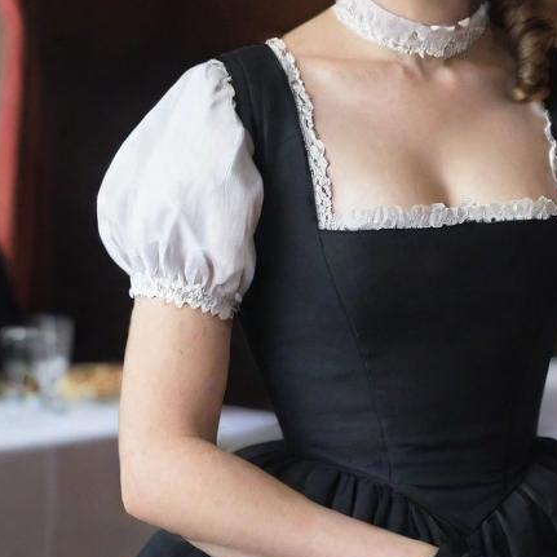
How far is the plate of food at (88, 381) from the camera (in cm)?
323.6
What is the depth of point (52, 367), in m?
3.189
